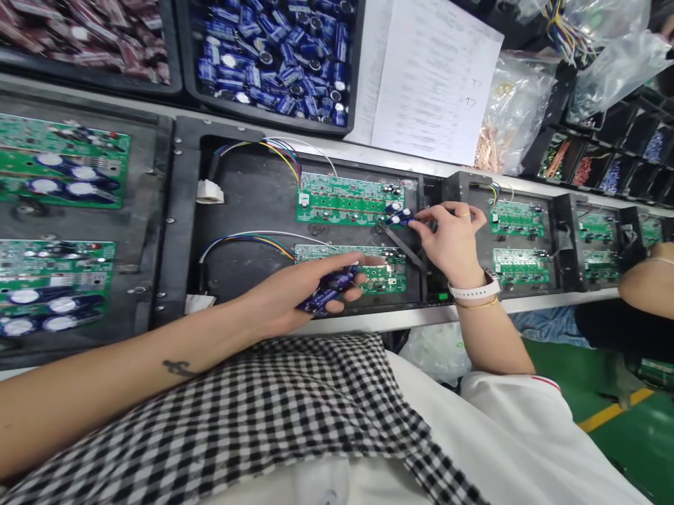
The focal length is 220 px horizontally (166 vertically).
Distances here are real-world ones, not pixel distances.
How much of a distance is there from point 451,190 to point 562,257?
339 millimetres

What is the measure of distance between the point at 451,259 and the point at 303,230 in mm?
201

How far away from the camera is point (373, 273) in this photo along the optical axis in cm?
32.6

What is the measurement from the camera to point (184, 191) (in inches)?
10.38

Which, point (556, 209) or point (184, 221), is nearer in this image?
point (184, 221)

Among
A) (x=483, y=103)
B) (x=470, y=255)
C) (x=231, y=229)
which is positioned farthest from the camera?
(x=483, y=103)

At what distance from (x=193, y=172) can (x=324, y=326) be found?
11.17 inches

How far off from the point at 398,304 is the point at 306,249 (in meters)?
0.17

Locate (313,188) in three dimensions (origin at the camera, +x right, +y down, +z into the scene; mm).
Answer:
(-30, -120, 328)

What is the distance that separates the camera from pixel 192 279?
0.969 feet

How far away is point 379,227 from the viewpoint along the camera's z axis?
32.8cm

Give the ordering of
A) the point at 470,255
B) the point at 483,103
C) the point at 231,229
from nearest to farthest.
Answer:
the point at 470,255
the point at 231,229
the point at 483,103

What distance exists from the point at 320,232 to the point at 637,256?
84.0 cm

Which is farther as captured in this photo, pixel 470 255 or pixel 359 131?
pixel 359 131

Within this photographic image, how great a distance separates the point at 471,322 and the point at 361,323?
0.520 ft

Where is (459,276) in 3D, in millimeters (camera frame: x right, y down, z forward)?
(151, 40, 247)

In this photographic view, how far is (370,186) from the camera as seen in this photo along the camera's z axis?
0.34 meters

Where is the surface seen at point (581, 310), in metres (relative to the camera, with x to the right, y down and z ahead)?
(1.390, 0.457, 0.966)

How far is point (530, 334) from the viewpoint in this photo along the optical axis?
0.59 metres

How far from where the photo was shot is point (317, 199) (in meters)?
0.33

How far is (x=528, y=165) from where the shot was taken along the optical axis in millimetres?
404

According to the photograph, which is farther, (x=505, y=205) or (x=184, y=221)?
(x=505, y=205)

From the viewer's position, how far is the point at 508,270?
367mm
